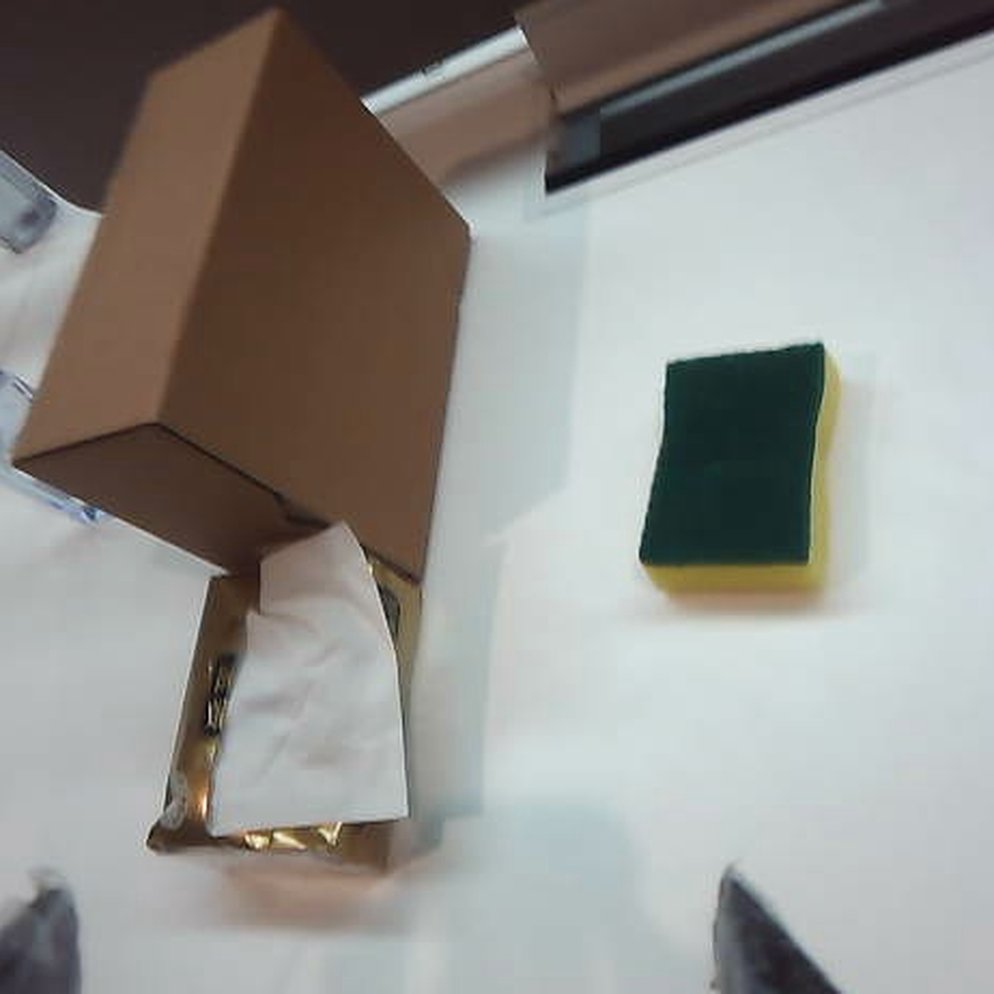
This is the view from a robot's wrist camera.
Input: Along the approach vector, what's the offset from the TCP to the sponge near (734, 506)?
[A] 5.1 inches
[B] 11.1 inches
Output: B
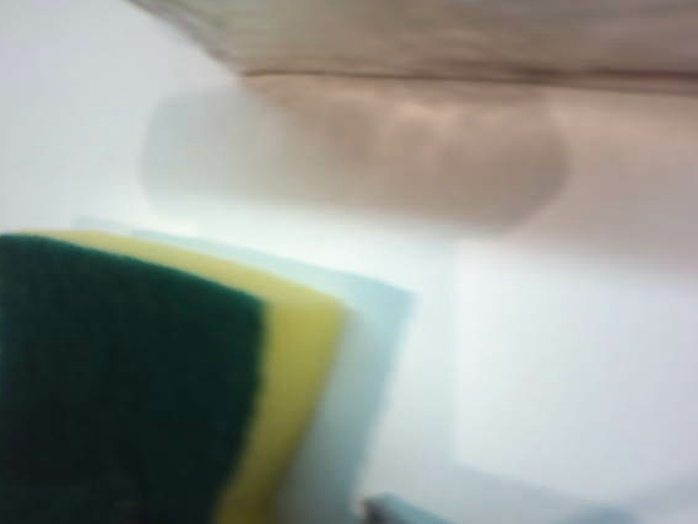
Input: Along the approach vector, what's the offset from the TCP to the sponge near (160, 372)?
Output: 0.8 inches
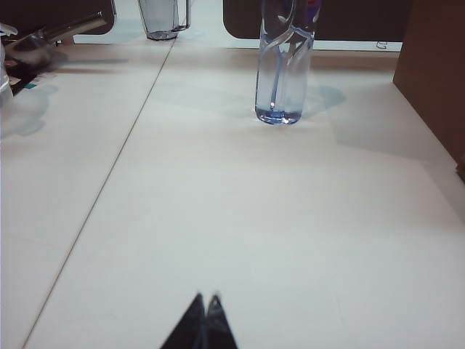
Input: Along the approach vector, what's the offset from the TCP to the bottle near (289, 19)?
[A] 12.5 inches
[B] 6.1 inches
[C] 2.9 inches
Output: A
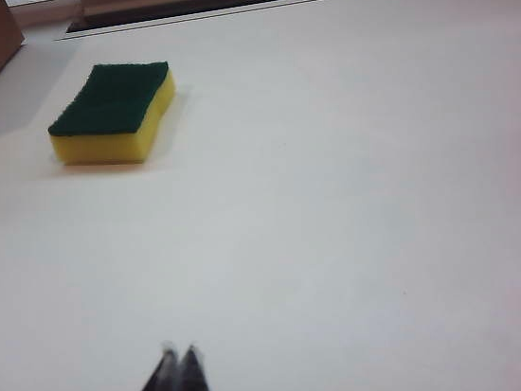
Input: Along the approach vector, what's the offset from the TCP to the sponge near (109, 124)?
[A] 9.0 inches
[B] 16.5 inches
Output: A
